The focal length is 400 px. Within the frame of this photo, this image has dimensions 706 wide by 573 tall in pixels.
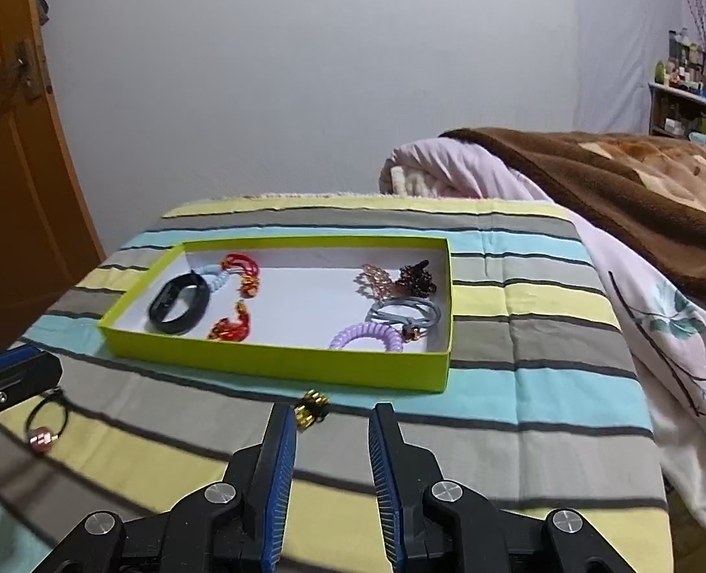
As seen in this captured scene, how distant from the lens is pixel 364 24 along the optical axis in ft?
3.897

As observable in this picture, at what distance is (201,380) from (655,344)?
0.443 m

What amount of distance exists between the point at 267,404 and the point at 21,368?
15.5 centimetres

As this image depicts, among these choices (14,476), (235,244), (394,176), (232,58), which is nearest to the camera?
(14,476)

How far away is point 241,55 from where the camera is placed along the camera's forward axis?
45.39 inches

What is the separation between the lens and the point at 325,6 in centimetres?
112.5

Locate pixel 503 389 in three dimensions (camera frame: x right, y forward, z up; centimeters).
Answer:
(9.8, 24.0, -6.5)

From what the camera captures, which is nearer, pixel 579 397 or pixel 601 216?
pixel 579 397

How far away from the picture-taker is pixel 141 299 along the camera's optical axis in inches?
13.44

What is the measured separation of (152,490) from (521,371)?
0.810 ft

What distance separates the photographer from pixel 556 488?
0.571 feet

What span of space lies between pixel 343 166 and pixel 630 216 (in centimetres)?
109.3

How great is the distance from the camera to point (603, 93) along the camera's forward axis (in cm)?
153.0

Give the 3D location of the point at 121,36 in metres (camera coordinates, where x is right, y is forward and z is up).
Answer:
(-0.757, 0.992, 0.876)

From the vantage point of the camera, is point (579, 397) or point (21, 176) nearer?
point (579, 397)

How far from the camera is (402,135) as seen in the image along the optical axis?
1443mm

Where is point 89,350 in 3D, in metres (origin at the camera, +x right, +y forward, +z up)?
(-0.241, 0.307, -0.055)

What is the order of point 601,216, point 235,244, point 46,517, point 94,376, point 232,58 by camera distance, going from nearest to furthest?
1. point 46,517
2. point 94,376
3. point 235,244
4. point 601,216
5. point 232,58

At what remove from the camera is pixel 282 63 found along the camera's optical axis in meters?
1.202

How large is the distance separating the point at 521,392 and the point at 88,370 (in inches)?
13.40

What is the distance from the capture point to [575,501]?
165 millimetres

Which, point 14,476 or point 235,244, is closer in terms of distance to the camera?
point 14,476

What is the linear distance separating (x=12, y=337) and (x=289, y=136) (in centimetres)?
128.5
